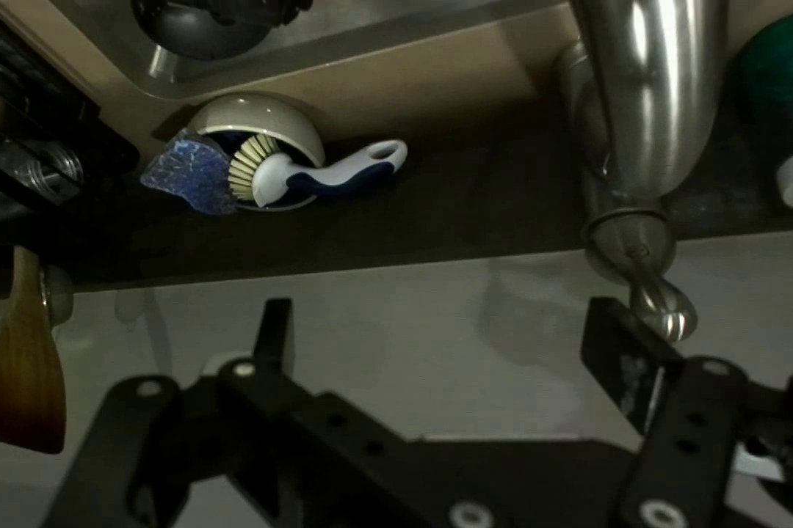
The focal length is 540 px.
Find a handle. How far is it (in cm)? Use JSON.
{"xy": [335, 180], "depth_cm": 45.9}
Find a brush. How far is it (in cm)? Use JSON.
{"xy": [263, 174], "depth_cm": 46.4}
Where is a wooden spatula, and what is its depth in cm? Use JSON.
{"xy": [22, 394], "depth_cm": 39.7}
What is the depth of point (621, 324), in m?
0.140
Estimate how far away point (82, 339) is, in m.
0.605
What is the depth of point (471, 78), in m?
0.420
